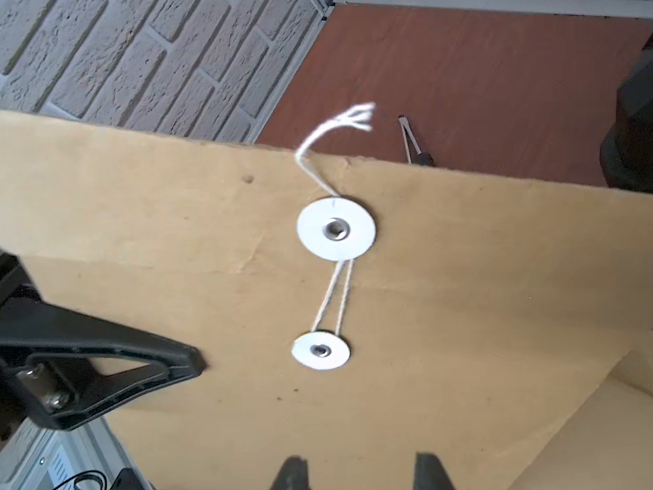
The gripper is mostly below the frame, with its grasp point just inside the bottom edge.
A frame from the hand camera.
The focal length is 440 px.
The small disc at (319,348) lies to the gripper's left.
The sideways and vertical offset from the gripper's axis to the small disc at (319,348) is 0.020m to the left and 0.032m down.
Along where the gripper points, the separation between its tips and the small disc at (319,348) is 0.080m.
